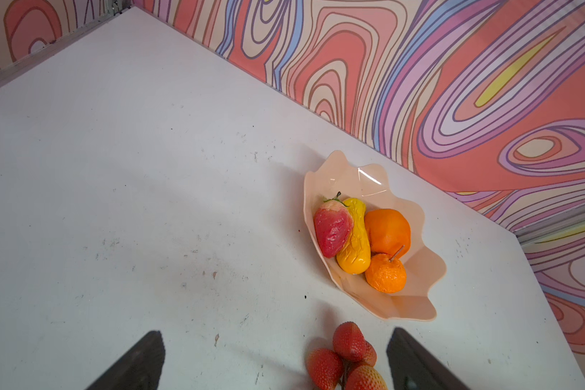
Q: Holding which one near the lens would still let the robot see more of the scene, the strawberry-shaped fruit at x=333, y=221 or the fruit bowl at x=362, y=182?
A: the strawberry-shaped fruit
Q: Suppose a drawer is sized exactly for the strawberry-shaped fruit at x=333, y=221. Could the fruit bowl at x=362, y=182 go in it?
A: no
